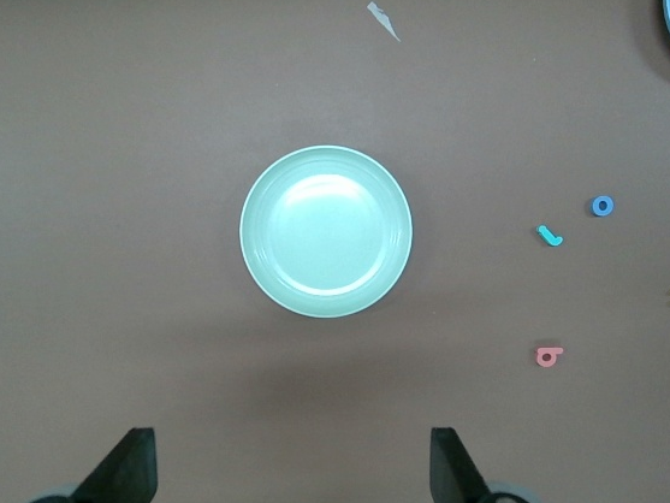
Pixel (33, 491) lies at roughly 578 millimetres from the camera.
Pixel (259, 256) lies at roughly 544 millimetres from the camera.
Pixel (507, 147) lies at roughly 557 millimetres from the camera.
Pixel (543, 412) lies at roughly 588 millimetres from the camera.
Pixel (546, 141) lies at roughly 558 millimetres from the camera.
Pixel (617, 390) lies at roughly 588 millimetres from the camera.
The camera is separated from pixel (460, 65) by 547 millimetres.
